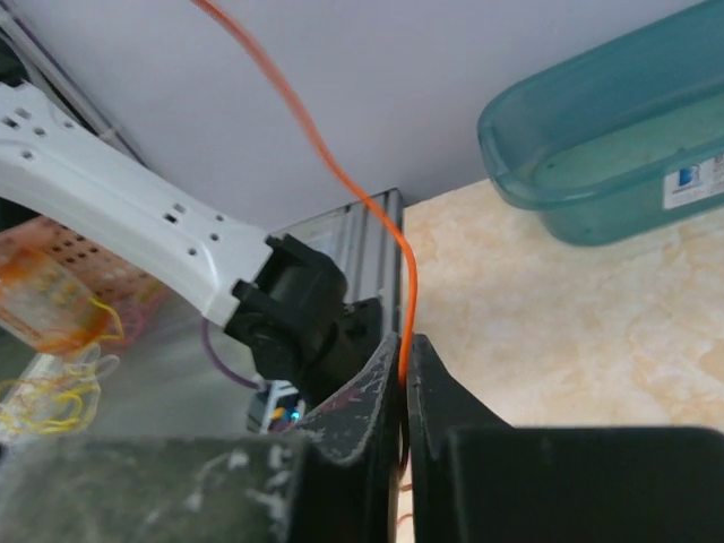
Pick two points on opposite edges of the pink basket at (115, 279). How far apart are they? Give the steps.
True size ≈ 20.1 cm
Edges: (29, 220), (145, 325)
Size in the image = √((145 − 29)² + (325 − 220)²) = 156 px
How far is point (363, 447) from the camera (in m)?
0.063
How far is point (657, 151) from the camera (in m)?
0.508
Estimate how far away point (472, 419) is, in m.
0.082
